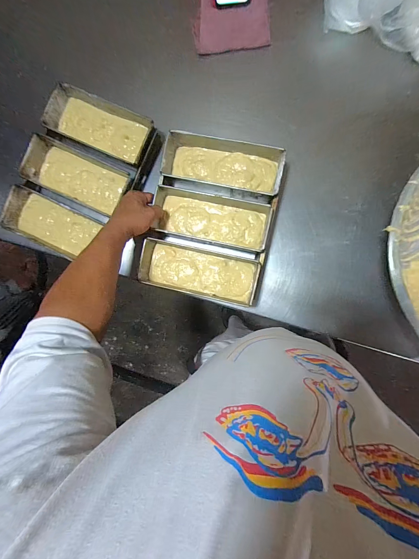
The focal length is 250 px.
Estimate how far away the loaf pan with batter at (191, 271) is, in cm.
55.3
